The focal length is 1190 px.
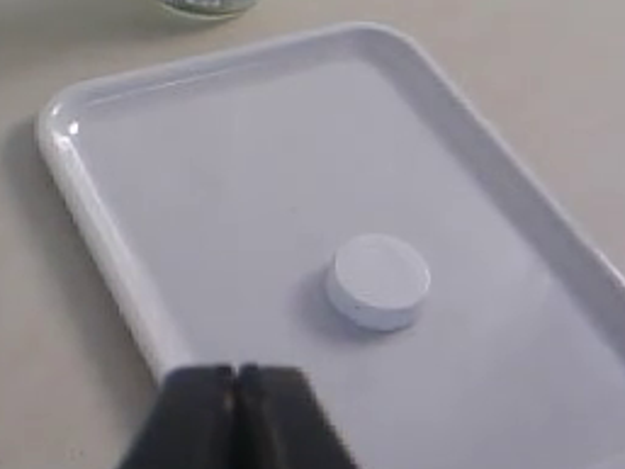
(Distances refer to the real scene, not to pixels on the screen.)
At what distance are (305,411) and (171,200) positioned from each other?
0.397 meters

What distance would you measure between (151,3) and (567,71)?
0.209 meters

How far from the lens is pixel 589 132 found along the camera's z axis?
1.875 ft

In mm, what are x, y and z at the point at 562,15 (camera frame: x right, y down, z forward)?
(131, -115, 630)

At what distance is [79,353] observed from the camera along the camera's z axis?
0.440 metres

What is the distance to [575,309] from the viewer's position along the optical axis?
1.633 feet

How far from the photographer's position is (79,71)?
543mm

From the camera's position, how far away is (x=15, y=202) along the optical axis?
0.482 meters

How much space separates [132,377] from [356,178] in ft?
0.476

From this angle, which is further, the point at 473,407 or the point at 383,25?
the point at 383,25

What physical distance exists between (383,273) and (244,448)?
1.248ft

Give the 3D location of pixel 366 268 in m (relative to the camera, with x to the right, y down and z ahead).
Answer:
(0.021, 0.013, 0.478)

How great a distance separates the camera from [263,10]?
0.595 m

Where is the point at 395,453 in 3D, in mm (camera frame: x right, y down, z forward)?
(29, 77, 438)

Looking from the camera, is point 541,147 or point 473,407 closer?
point 473,407

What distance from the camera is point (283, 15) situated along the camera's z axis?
59.5cm

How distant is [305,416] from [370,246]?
381mm

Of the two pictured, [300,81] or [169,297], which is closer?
[169,297]

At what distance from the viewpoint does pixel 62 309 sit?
0.451 m

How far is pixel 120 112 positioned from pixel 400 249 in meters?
0.141

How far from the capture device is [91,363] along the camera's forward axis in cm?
43.8
